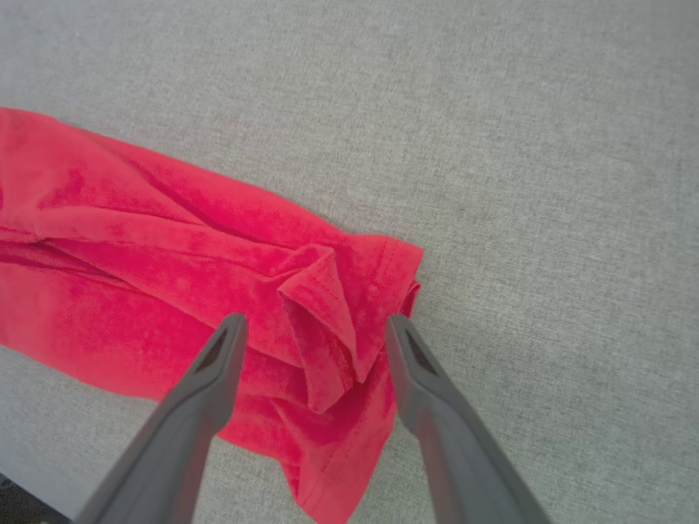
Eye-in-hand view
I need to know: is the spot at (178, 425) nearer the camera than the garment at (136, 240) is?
Yes
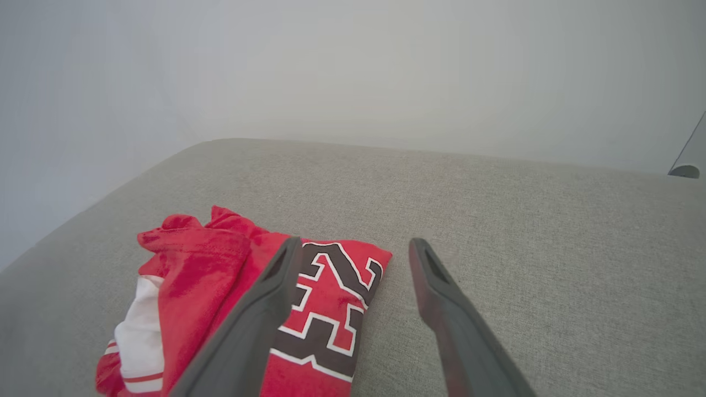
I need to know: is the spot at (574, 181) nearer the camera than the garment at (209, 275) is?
No
